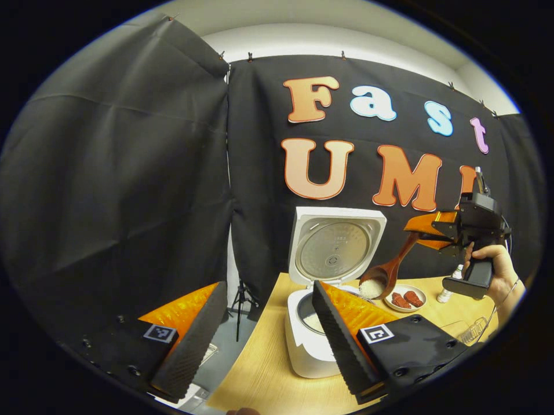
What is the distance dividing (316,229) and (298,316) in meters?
0.236

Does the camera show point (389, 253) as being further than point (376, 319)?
Yes

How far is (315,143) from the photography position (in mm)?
784

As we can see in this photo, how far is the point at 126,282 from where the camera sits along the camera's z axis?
13.39 inches

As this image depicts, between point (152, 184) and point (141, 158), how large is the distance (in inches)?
3.89

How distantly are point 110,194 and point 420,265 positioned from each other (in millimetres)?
1304

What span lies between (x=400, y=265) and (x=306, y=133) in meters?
0.886

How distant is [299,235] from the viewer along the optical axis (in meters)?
0.396

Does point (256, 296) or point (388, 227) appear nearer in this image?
point (388, 227)

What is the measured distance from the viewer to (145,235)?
430mm

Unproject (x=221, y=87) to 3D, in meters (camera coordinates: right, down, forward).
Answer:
(-0.282, -0.718, 0.745)

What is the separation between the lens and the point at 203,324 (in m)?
0.087

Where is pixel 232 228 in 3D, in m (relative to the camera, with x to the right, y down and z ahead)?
(-0.237, 0.131, 0.965)

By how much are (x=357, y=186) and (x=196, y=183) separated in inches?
26.93

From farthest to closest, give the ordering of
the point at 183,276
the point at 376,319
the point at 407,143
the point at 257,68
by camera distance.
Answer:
the point at 257,68
the point at 407,143
the point at 183,276
the point at 376,319

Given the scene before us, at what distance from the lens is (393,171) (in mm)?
703

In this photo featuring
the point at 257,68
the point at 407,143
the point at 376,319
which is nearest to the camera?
the point at 376,319

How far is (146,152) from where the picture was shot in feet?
1.330

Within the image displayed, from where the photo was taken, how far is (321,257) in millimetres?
442

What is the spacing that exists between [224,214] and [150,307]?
1.968ft

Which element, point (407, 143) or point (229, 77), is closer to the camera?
point (407, 143)

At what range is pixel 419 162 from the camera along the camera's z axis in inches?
25.85

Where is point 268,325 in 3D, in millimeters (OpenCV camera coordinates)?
(-21, 416, 464)
